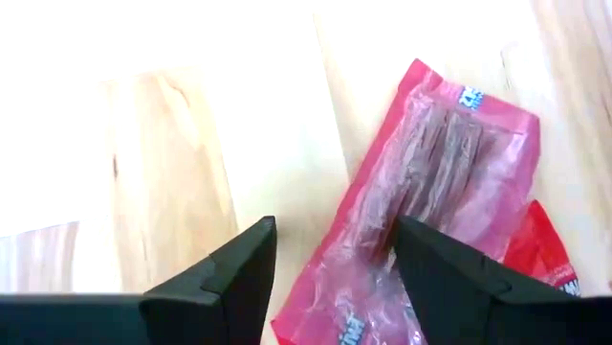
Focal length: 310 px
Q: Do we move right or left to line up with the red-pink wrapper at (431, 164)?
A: Right
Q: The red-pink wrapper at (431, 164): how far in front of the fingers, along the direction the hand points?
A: About 13 millimeters
